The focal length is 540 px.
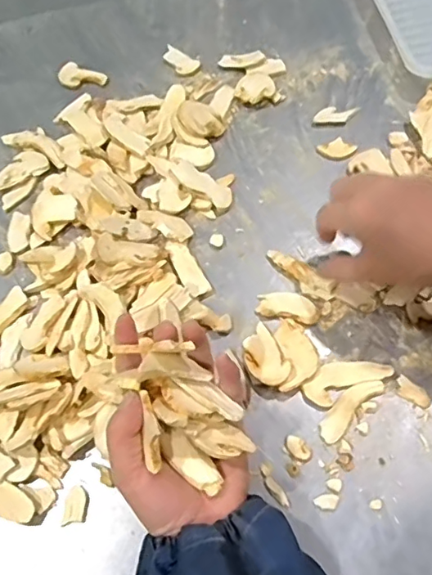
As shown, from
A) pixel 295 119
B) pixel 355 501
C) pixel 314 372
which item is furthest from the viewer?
pixel 295 119

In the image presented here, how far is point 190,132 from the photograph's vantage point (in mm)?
519

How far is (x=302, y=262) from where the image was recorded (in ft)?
1.457

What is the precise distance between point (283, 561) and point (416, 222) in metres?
0.222

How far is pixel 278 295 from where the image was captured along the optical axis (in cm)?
43.8

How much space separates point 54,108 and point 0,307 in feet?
0.764

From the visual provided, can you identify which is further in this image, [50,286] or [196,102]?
[196,102]

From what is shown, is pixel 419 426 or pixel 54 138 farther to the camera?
pixel 54 138

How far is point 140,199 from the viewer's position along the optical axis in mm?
489

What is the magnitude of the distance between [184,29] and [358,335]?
41.5 centimetres

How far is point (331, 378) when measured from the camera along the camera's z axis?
0.401 metres

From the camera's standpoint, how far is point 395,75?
0.557m

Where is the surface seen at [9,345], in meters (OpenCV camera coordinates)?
(-0.164, 0.046, 0.435)

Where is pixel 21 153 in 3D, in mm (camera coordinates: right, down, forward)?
(-187, -129, 531)

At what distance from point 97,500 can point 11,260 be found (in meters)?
0.222

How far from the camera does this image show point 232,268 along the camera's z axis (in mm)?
459

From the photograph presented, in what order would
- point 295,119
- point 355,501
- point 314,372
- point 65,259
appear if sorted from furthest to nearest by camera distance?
point 295,119 → point 65,259 → point 314,372 → point 355,501

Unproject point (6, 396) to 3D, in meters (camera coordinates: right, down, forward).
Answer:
(-0.152, 0.079, 0.396)

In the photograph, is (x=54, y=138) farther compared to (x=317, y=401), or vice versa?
(x=54, y=138)

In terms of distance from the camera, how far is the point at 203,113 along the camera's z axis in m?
0.529

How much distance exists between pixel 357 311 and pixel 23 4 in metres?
0.537

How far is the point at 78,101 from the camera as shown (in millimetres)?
558

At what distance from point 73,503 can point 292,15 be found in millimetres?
554
